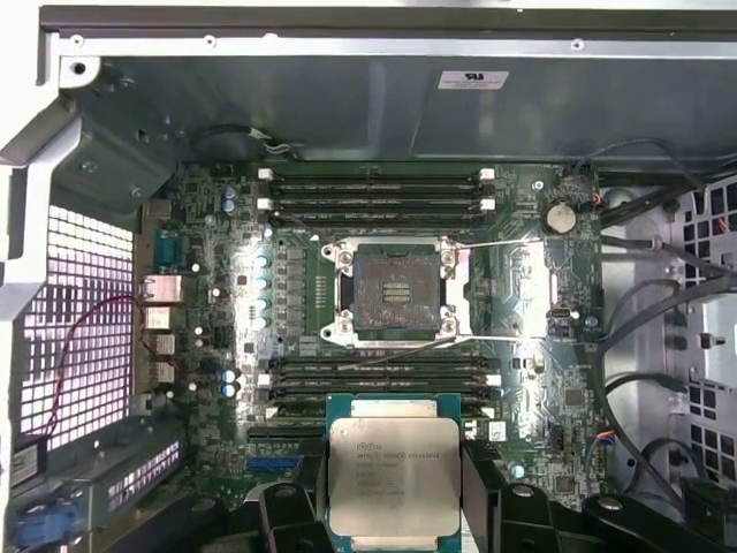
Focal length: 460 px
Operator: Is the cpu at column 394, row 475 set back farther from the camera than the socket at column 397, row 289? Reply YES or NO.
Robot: NO
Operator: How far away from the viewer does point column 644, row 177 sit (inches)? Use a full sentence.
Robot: From the viewpoint of this photo, point column 644, row 177 is 13.2 in away.
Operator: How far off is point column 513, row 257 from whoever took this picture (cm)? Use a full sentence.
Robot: From the lens, point column 513, row 257 is about 31.6 cm away.
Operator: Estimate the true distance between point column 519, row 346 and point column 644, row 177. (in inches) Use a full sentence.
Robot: The 3D distance between point column 519, row 346 and point column 644, row 177 comes to 6.2 in.
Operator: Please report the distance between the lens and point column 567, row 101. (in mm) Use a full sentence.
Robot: From the lens, point column 567, row 101 is about 225 mm away.
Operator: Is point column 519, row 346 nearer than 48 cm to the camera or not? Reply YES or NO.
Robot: YES
